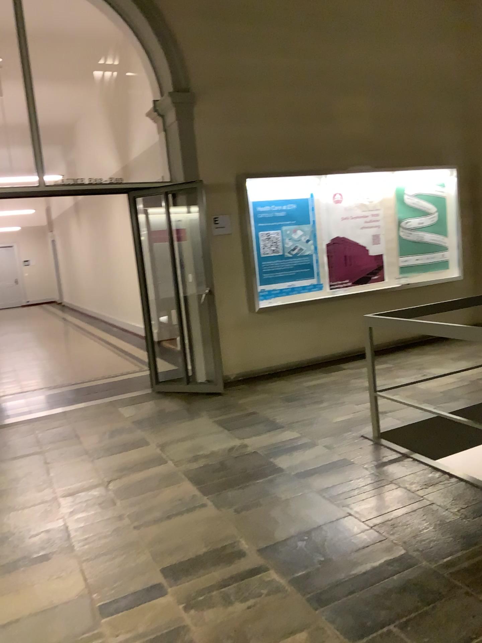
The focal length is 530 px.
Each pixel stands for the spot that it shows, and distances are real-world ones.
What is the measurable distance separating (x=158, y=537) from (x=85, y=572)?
1.31 ft

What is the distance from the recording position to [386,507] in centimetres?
285

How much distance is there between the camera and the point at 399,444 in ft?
12.1

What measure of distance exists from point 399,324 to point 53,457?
2.70m

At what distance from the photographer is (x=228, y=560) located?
2514 millimetres

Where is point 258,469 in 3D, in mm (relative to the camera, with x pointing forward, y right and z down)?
(3490, 122, 1014)

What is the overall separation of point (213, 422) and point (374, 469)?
5.19 ft

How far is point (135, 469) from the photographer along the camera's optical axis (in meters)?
3.65

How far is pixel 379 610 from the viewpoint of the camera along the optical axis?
209cm

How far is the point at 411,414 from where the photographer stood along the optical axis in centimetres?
431

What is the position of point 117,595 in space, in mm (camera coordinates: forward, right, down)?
(2330, -532, 1224)

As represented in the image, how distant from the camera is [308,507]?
2932 millimetres

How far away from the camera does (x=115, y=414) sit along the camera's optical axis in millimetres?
4867

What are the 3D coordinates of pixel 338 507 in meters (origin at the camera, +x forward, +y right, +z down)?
(2.90, 0.54, 1.05)

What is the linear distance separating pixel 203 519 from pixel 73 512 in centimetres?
80

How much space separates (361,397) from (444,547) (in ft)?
7.92

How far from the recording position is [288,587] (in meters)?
2.27
